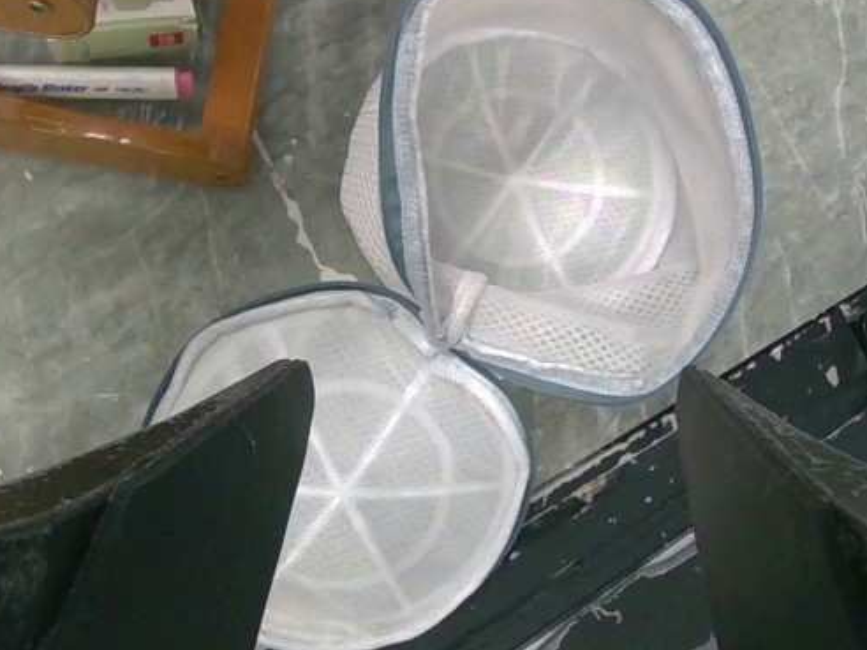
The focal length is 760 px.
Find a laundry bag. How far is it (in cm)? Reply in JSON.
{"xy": [550, 184], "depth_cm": 39.4}
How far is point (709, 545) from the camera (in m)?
0.122
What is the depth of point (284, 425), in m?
0.132
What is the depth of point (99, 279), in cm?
32.0
